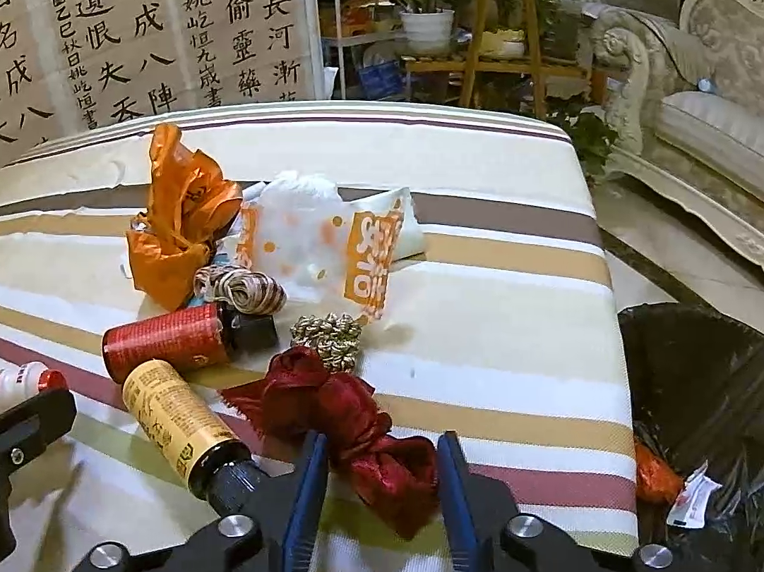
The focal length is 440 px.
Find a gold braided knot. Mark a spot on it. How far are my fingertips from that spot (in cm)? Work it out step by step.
Where the fingertips would meet: at (387, 457), depth ≈ 12.9 cm
Gold braided knot: at (330, 338), depth ≈ 15.9 cm
Forward = object depth - fingertip depth = 15.9 - 12.9 = 3.0 cm
Right of the fingertips ≈ -2.1 cm
Down from the fingertips ≈ -3.6 cm
Straight-line distance = sqrt(forward^2 + right^2 + down^2) = sqrt(3.0^2 + (-2.1)^2 + (-3.6)^2) = 5.1 cm
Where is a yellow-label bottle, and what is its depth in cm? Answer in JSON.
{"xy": [178, 419], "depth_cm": 12.3}
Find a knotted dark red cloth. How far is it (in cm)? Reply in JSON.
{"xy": [354, 426], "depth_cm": 11.5}
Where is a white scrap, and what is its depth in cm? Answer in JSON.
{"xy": [693, 500], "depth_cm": 24.1}
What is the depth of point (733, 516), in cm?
22.3
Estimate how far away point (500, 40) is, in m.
0.973
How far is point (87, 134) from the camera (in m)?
0.433
